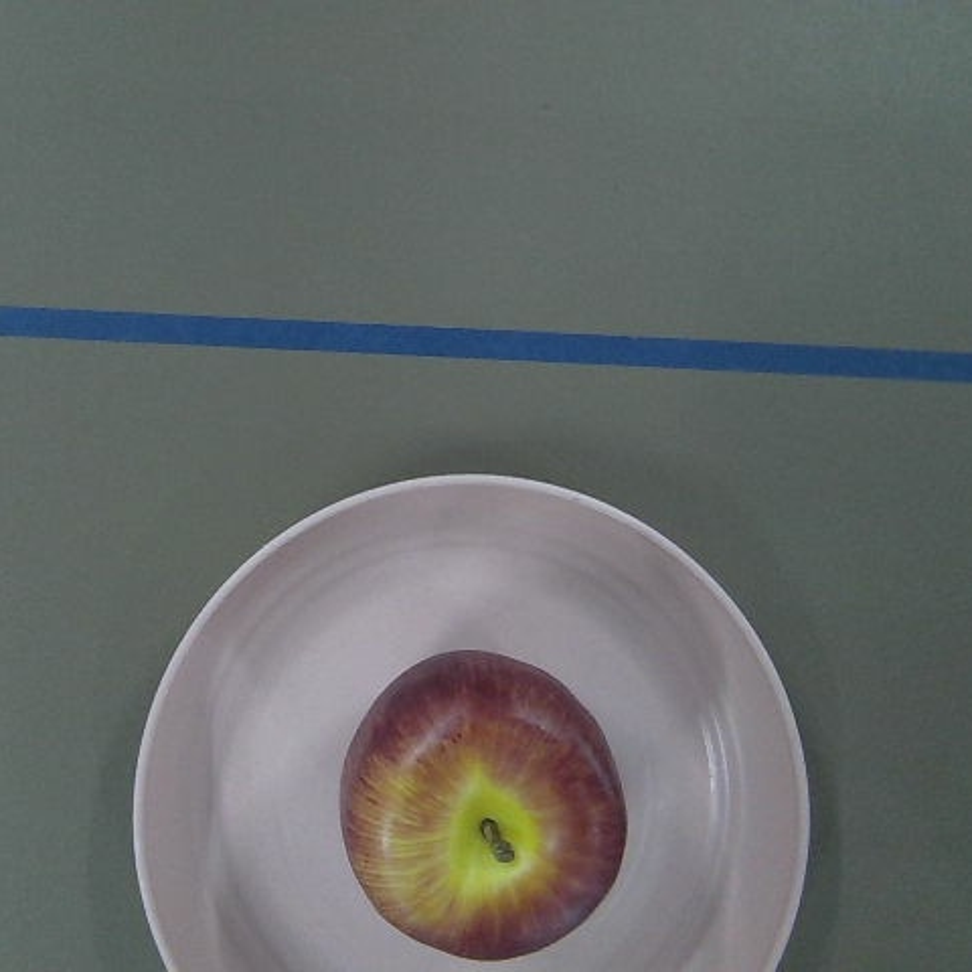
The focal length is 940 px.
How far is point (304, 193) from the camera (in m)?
0.317
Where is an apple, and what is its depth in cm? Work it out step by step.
Pixel: (480, 794)
Edge pixels: (341, 804), (624, 804)
Span in the image = 624 - 341 = 283 px
Physical span ~ 7.3 cm
Distance from the camera = focal length * physical span / span in the image = 940 * 7.3 / 283 = 24.2 cm
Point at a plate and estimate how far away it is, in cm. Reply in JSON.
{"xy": [410, 572], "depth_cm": 30.3}
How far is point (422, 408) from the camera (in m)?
0.313
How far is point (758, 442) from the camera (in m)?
0.312
